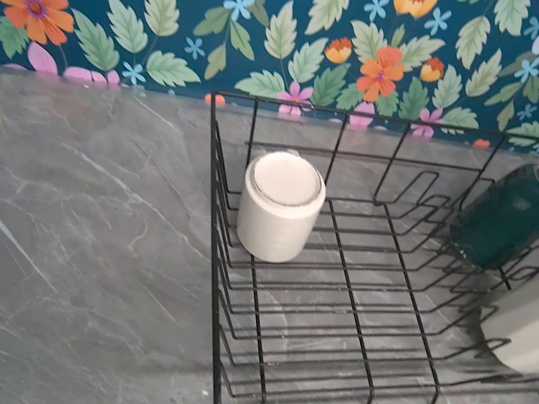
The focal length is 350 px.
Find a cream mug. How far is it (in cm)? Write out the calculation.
Position in the image: (280, 205)
Edges: (240, 198), (319, 213)
Size in the image = √((319 - 240)² + (213 - 198)²) = 80 px
Actual size ≈ 8.0 cm
Depth = focal length × actual size / size in the image = 350 × 8.0 / 80 = 35.0 cm
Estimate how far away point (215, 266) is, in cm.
26.3
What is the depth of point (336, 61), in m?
0.543
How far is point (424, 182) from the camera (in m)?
0.557
